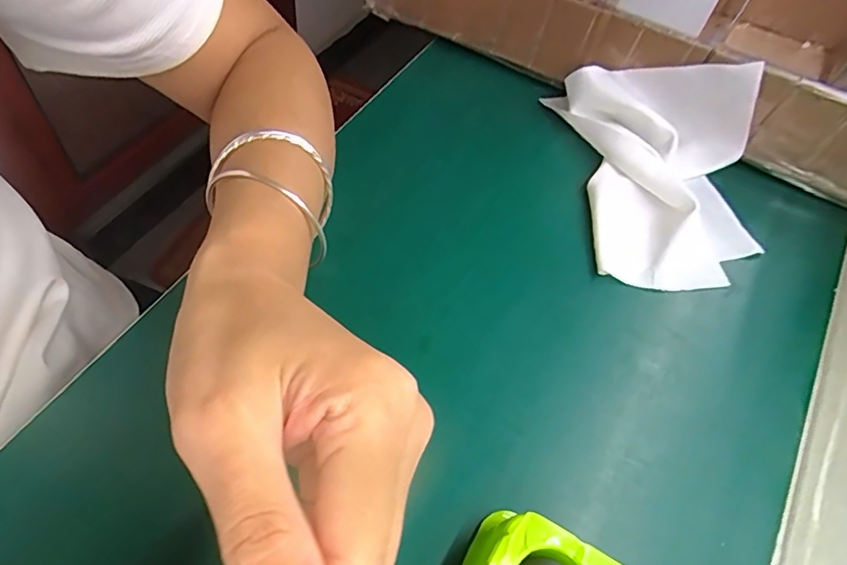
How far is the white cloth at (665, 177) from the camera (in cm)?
29.9
